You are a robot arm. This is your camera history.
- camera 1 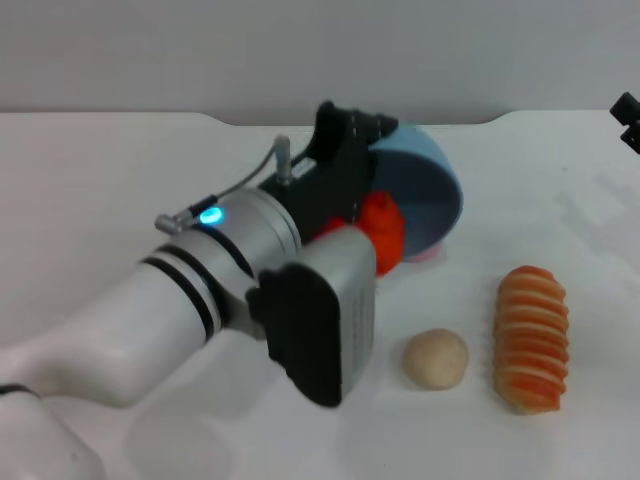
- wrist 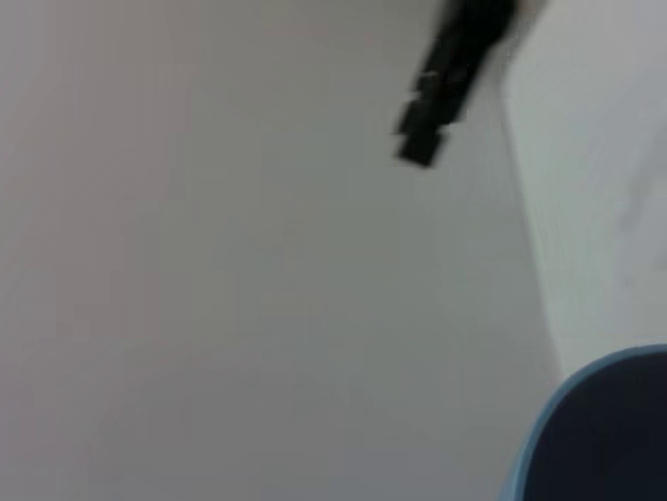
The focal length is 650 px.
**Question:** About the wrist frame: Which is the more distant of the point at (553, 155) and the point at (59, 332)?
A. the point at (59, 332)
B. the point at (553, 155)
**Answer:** B. the point at (553, 155)

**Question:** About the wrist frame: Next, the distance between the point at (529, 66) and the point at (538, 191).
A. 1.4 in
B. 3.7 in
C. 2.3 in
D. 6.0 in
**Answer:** D. 6.0 in

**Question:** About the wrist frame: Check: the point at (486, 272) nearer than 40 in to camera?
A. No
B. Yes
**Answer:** B. Yes

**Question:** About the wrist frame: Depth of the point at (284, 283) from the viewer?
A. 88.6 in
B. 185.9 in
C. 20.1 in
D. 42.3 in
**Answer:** C. 20.1 in

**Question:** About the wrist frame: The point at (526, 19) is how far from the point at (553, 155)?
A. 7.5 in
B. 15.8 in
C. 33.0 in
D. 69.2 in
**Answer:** A. 7.5 in

